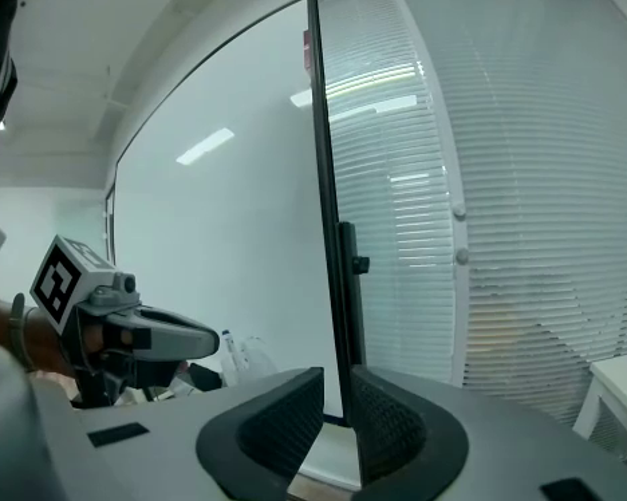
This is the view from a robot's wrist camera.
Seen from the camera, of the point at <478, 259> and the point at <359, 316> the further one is the point at <478, 259>.
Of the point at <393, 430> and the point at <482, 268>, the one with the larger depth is the point at <482, 268>.
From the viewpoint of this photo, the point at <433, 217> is 0.455 m away.
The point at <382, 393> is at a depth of 0.067 m.
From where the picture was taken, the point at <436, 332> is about 0.451 m away.
